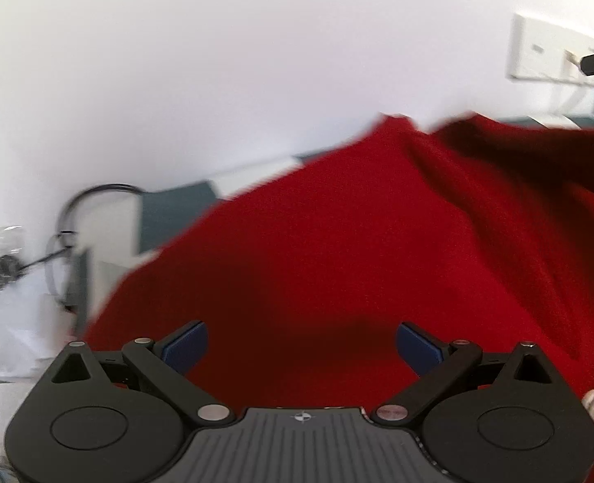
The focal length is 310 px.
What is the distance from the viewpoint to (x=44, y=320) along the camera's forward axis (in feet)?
0.868

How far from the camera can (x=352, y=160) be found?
0.917 feet

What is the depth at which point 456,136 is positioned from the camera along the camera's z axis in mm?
289

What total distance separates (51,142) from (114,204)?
120 millimetres

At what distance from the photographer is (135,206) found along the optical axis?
0.334 meters

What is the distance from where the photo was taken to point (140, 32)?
0.699ft

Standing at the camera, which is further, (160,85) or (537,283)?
(160,85)

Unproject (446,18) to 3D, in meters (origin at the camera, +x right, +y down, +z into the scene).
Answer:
(0.170, -0.258, 0.251)

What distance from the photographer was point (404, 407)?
0.060 metres

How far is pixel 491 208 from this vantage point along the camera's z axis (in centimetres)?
22.8

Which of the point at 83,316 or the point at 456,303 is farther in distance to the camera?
the point at 83,316

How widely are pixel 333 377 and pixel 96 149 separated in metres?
0.340

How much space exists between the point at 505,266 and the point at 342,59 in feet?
0.844

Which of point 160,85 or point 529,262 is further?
point 160,85

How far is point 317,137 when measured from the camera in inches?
13.93

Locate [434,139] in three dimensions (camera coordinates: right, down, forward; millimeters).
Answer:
(152, -114, 303)

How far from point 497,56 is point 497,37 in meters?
0.030

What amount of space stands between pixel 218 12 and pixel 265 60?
7.3 cm

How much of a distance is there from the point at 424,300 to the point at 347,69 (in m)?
0.251

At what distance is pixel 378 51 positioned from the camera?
28.2 cm

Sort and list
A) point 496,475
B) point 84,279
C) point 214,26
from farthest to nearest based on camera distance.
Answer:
1. point 84,279
2. point 214,26
3. point 496,475

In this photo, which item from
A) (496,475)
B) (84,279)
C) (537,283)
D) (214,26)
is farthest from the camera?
(84,279)

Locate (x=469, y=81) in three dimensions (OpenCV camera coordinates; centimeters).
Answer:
(22.8, -21.6, 32.0)
